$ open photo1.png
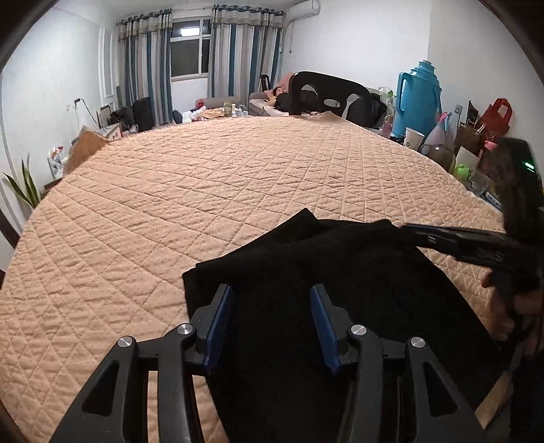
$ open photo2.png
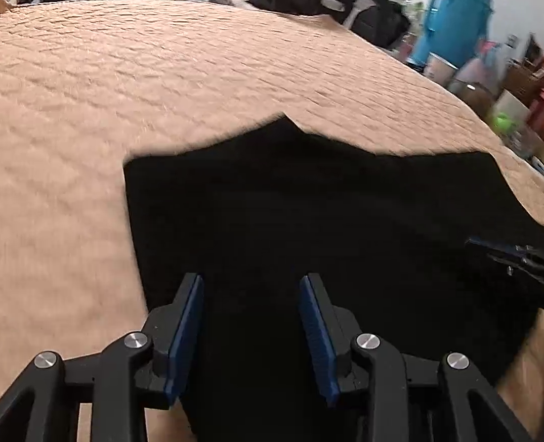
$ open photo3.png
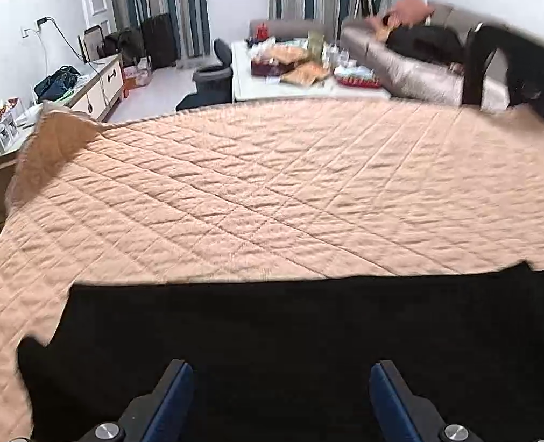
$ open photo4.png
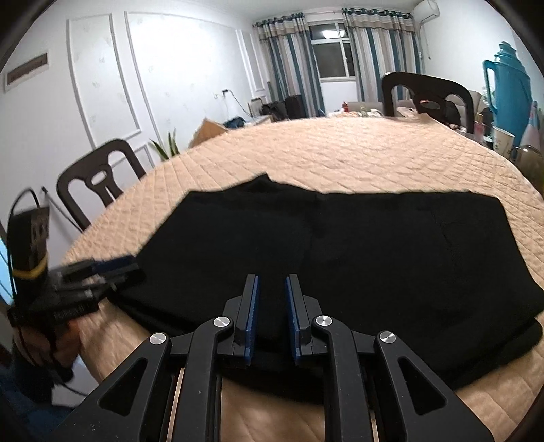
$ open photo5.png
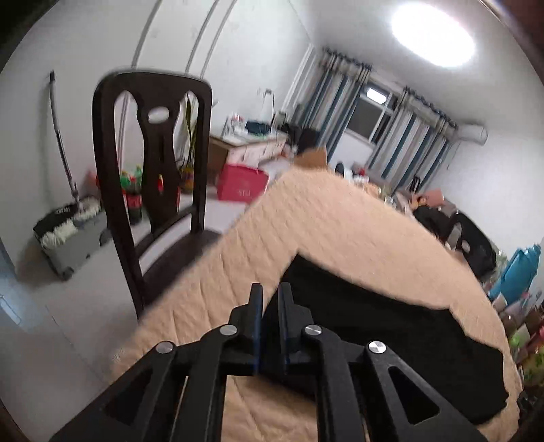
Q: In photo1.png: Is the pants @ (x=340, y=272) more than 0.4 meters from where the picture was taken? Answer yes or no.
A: no
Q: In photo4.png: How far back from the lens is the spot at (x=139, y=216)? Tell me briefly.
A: Roughly 0.32 meters.
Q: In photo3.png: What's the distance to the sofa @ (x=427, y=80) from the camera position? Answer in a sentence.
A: Its depth is about 1.65 meters.
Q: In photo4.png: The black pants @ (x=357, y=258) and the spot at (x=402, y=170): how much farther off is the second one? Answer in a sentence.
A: The spot at (x=402, y=170) sits 0.11 meters further back.
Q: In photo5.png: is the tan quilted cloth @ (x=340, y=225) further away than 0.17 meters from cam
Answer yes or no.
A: yes
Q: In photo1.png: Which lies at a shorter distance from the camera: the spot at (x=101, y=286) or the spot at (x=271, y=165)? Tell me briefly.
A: The spot at (x=101, y=286).
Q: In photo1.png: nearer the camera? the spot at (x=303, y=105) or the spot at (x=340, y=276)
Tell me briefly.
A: Should be the spot at (x=340, y=276).
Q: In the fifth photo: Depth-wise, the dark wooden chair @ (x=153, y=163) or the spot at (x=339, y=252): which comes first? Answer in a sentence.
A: Pretty sure it's the spot at (x=339, y=252).
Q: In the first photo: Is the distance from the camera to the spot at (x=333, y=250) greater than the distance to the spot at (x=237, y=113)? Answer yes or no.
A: no
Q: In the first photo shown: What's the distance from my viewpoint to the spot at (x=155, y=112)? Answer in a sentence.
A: Its depth is about 2.85 meters.
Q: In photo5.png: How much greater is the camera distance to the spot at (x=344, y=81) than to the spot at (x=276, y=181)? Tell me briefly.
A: Estimated 2.57 meters.
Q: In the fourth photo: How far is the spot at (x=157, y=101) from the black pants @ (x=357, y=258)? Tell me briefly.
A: Looks like 1.97 meters.
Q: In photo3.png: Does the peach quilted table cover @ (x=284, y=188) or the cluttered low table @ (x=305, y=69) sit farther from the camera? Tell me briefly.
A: Looks like the cluttered low table.
